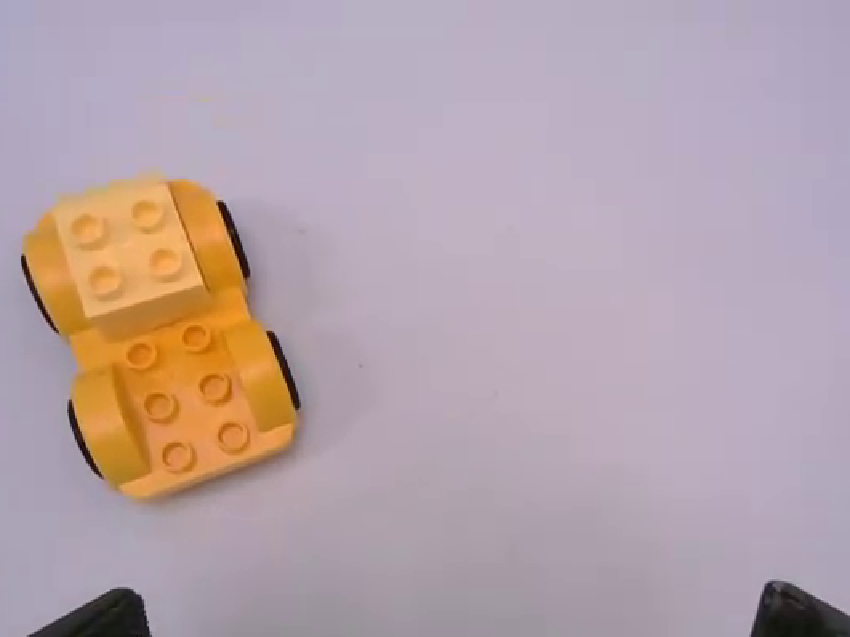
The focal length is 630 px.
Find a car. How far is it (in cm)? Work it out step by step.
Location: (184, 399)
Opposite edges: (101, 187), (209, 477)
Span in pixels = √((209 - 101)² + (477 - 187)²) = 309 px
Physical span ≈ 8.7 cm
Depth = focal length × physical span / span in pixels = 630 × 8.7 / 309 = 17.7 cm
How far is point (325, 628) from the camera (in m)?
0.193
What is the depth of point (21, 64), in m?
0.223
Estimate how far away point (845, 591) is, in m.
0.232
